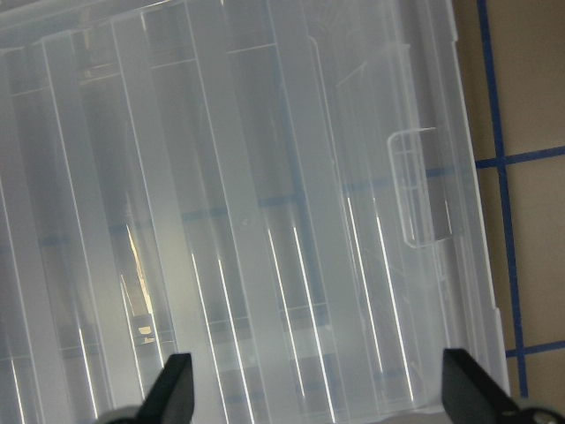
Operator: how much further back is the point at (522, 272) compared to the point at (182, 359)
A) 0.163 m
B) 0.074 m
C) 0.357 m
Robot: C) 0.357 m
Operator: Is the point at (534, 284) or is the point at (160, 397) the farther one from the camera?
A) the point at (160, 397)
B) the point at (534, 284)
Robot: B) the point at (534, 284)
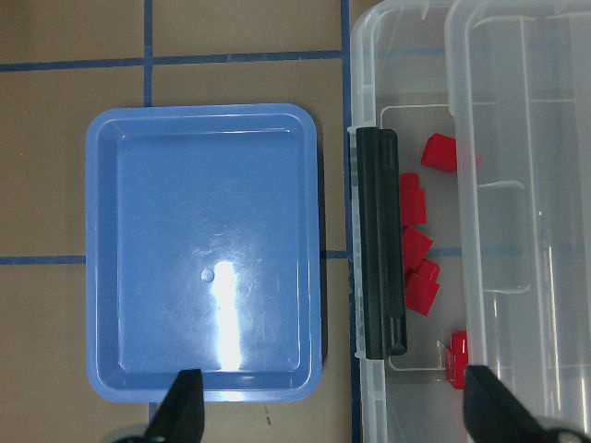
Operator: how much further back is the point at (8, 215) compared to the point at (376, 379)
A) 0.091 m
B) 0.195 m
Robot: B) 0.195 m
